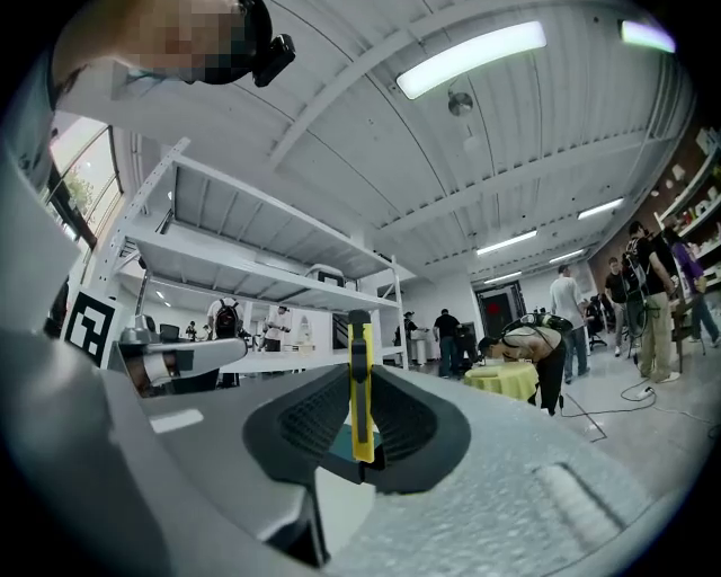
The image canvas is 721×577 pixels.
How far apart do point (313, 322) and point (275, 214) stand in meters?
3.646

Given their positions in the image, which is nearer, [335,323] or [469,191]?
[469,191]

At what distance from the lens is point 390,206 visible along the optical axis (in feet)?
7.552

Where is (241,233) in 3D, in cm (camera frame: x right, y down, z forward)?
(-86.1, -35.2, 105.5)

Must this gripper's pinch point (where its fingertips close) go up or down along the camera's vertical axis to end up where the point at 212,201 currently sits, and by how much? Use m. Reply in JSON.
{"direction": "up", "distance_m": 0.529}

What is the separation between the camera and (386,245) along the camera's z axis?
3.238m

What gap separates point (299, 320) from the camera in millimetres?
4605

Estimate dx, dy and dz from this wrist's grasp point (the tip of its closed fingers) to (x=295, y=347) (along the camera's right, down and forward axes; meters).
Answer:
(-1.629, 1.585, 3.849)

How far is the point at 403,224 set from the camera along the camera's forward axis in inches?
99.10

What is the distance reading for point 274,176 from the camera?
62.32 inches

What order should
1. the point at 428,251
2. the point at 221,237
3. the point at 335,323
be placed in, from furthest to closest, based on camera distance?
the point at 335,323, the point at 428,251, the point at 221,237

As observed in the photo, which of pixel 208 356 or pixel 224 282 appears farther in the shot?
pixel 224 282

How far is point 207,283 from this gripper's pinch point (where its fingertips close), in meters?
1.244

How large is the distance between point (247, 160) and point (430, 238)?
10.029 ft

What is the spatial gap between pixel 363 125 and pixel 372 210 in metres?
1.194

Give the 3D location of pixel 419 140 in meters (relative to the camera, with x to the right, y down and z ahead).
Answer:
(0.597, -1.446, 1.375)

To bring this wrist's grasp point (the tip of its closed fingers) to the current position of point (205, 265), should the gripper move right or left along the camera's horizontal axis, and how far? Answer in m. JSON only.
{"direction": "left", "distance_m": 0.745}

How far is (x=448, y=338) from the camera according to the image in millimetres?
3599

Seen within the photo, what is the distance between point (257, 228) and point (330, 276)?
24.99 inches

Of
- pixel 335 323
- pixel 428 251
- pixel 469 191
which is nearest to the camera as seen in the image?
pixel 469 191

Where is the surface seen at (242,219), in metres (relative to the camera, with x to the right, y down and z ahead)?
(-0.768, -0.412, 0.937)

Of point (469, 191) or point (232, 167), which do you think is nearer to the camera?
point (232, 167)

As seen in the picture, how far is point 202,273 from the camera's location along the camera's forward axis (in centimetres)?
72.6

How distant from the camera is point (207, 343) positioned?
0.409ft

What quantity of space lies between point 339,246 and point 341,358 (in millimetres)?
850

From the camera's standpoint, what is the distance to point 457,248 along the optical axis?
336.5 centimetres

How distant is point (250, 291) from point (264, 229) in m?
0.443
